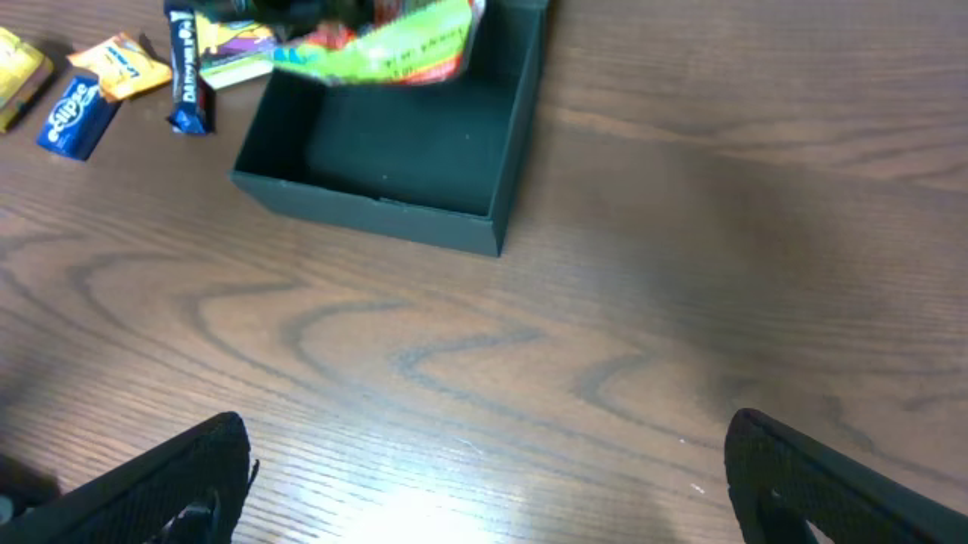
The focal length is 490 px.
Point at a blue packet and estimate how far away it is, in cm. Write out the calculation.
Position in the image: (82, 112)
Opposite edges: (58, 153), (98, 87)
Apparent size = √((98 - 58)² + (153 - 87)²) = 77 px
True size ≈ 7.1 cm
Depth = focal length × true size / apparent size = 490 × 7.1 / 77 = 45.2 cm
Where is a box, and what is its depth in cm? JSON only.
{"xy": [390, 160], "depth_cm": 43.2}
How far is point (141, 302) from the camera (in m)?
0.414
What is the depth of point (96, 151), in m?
0.462
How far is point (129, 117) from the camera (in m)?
0.470
